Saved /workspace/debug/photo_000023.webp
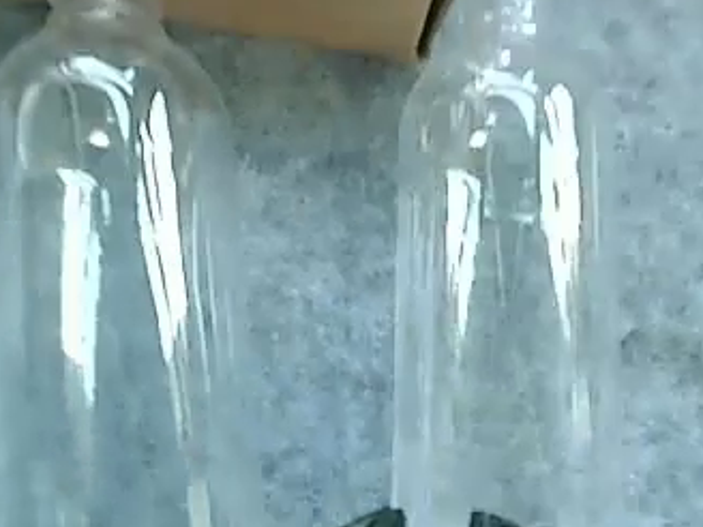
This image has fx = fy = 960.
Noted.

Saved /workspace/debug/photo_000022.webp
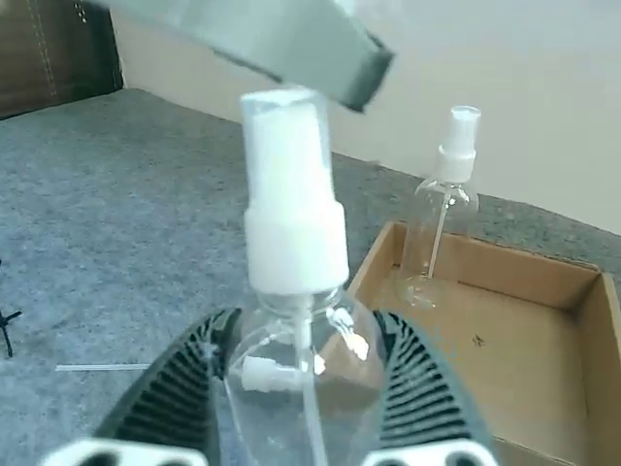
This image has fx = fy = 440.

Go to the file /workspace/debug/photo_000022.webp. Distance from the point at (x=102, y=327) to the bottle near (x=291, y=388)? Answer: 23.6 centimeters
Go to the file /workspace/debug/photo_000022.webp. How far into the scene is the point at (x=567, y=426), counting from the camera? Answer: 24.1 centimeters
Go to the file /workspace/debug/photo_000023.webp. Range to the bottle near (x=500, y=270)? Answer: 20.1 centimeters
